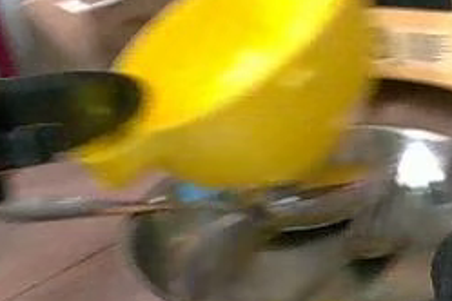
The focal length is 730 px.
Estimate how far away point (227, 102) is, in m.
0.227
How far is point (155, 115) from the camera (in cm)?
28.7
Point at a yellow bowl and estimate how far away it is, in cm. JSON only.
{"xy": [218, 58], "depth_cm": 30.2}
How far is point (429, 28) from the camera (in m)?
0.374
